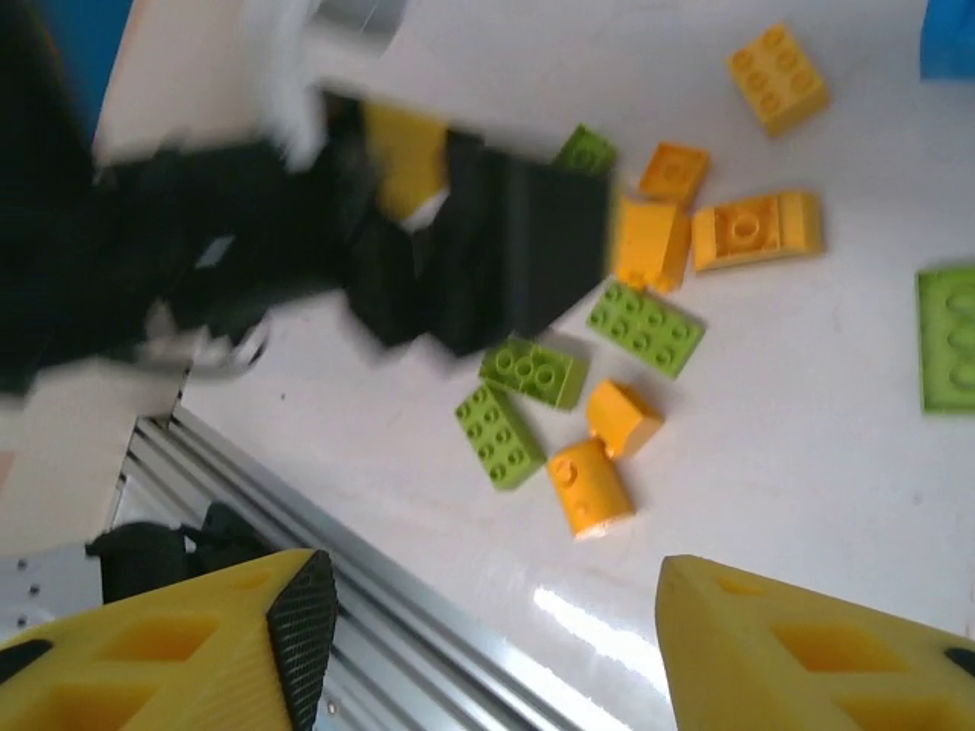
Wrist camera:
Along the gripper's forward direction, how far do the fingertips have left to the green brick seen at (514, 436)? Round it.
Answer: 24 cm
Operator question: is the green brick seen at (514, 436) to the gripper's left in this view? Return a boolean.
Answer: false
